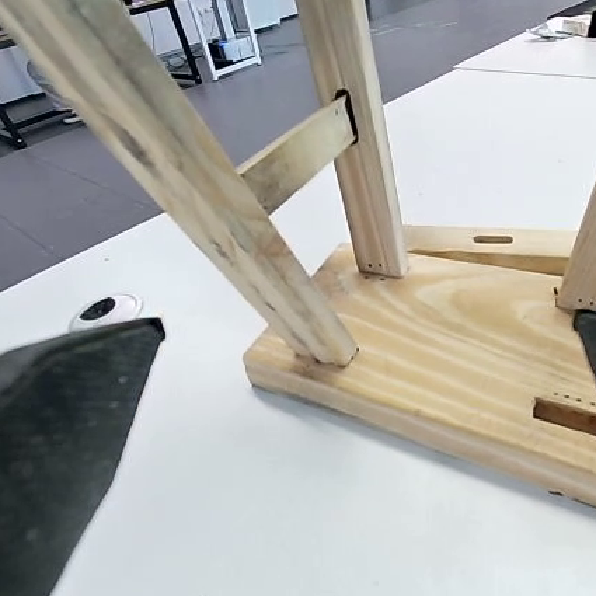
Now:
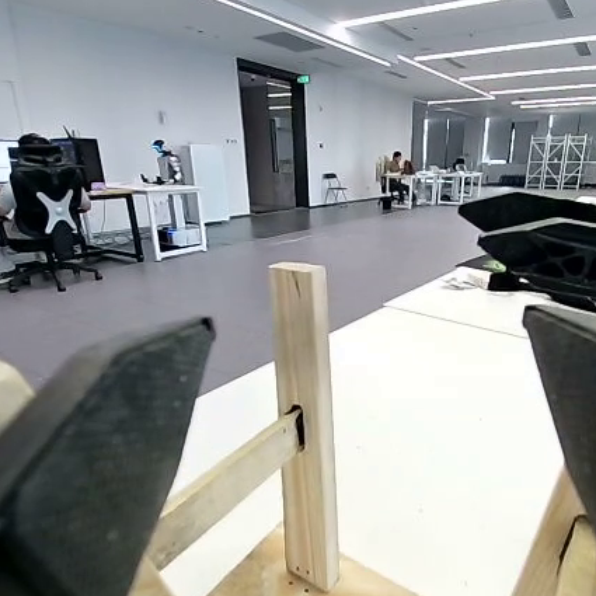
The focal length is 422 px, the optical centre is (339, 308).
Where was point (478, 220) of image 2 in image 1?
moved
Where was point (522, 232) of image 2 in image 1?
moved
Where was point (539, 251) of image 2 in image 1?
moved
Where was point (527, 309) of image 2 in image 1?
moved
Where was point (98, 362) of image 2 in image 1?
on the gripper
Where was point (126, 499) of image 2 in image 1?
on the gripper
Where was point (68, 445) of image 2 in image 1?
on the gripper
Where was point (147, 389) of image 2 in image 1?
on the gripper
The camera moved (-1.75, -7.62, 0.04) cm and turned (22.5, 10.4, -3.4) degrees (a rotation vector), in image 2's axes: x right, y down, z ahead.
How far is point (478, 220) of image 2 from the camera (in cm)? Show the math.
Same point in image 1: it moved, so can't triangulate
Estimated depth ~ 22.4 cm
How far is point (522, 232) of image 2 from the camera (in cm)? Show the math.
Same point in image 1: it moved, so can't triangulate
Estimated depth ~ 17.9 cm
